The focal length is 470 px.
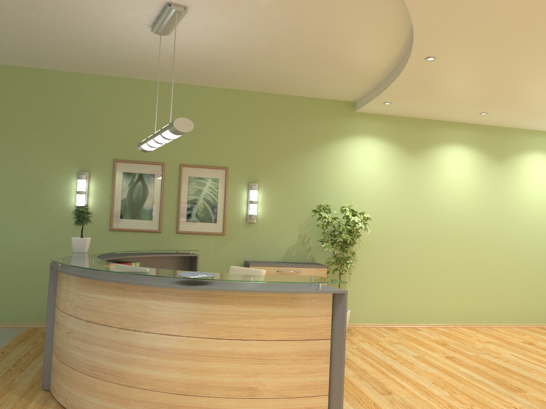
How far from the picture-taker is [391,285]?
24.4 feet

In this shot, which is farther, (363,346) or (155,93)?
(155,93)

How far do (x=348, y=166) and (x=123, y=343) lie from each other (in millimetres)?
4855

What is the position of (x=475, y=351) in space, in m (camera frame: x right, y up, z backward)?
(2.61, -1.91, -6.11)

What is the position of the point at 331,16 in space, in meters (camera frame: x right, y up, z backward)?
(0.55, 1.77, -4.45)

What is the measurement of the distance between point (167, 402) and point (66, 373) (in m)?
1.02

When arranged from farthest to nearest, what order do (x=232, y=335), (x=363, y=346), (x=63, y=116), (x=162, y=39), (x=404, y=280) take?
(x=404, y=280) > (x=63, y=116) > (x=363, y=346) > (x=162, y=39) > (x=232, y=335)

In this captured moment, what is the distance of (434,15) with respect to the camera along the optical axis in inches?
157

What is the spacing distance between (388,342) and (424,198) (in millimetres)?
2460

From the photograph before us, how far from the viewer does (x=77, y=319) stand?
3.63 m

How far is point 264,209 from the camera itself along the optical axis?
704 cm

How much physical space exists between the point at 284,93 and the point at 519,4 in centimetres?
383

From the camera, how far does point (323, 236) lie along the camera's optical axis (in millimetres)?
6979

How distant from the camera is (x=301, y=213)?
716 cm

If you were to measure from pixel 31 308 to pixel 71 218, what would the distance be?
4.28 ft

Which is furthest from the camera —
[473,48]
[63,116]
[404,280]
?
[404,280]

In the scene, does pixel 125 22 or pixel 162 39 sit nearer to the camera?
pixel 125 22

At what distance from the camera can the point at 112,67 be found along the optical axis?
20.5 ft

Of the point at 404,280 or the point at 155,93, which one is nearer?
the point at 155,93

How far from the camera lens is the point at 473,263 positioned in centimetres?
776

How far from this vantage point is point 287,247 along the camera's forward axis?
7.10m

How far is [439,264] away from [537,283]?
1.87 metres

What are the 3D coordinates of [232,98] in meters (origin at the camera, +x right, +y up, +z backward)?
(-0.60, 1.57, -7.00)
